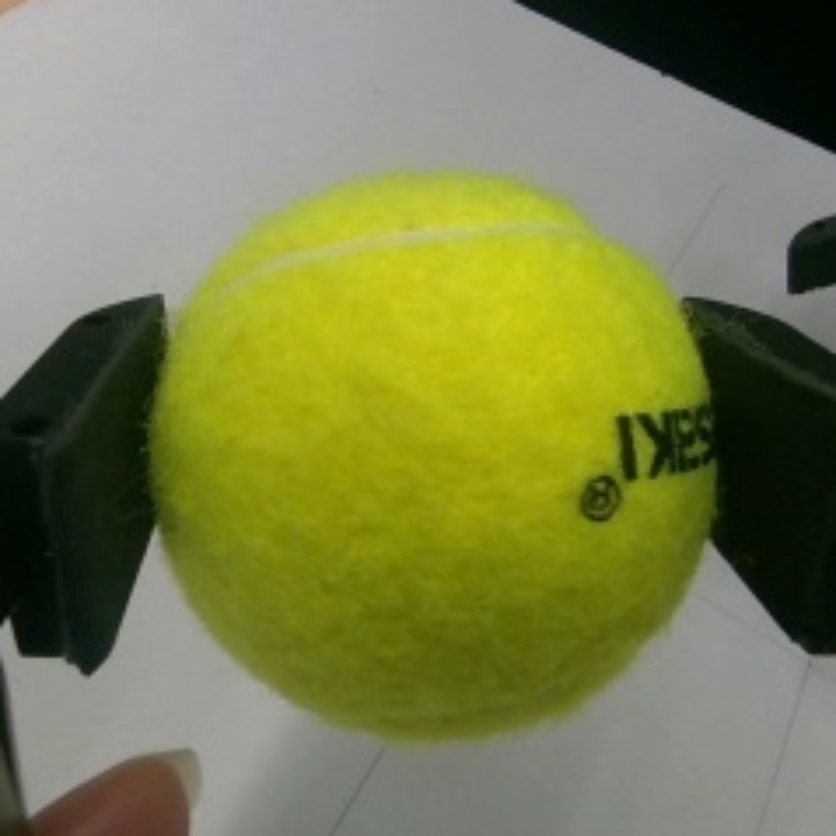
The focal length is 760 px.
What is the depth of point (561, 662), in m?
0.08
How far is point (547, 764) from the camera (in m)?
0.20
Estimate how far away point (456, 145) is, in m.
0.33
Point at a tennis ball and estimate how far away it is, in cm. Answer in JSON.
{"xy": [435, 470], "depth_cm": 7.5}
